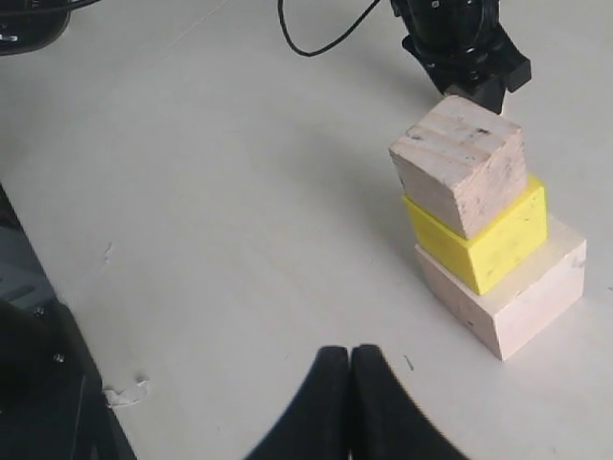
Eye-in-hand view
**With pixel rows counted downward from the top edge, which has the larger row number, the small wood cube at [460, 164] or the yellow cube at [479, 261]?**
the yellow cube

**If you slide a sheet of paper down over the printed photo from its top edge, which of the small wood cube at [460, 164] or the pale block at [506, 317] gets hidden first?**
the small wood cube

